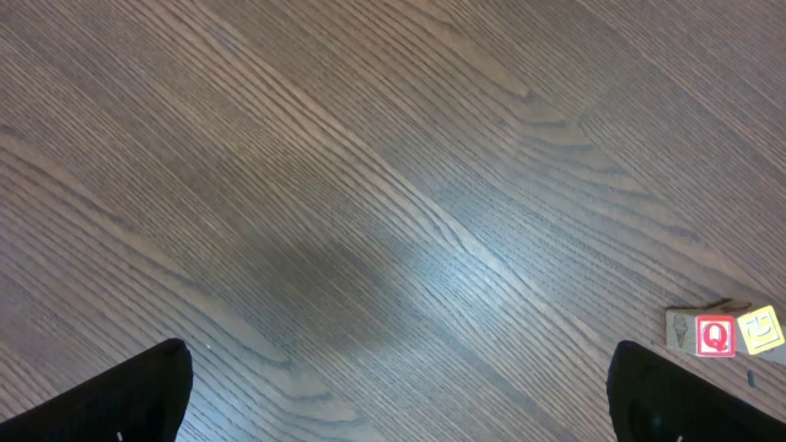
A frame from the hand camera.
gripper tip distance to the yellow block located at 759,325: 34.0 cm
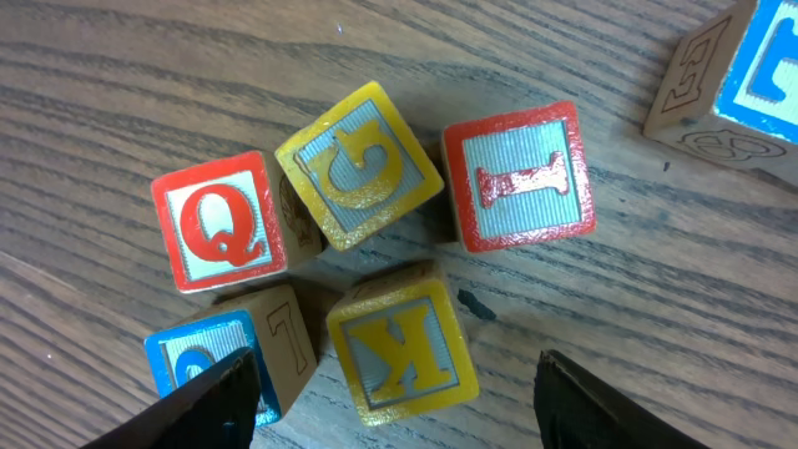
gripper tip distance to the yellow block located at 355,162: 4.9 cm
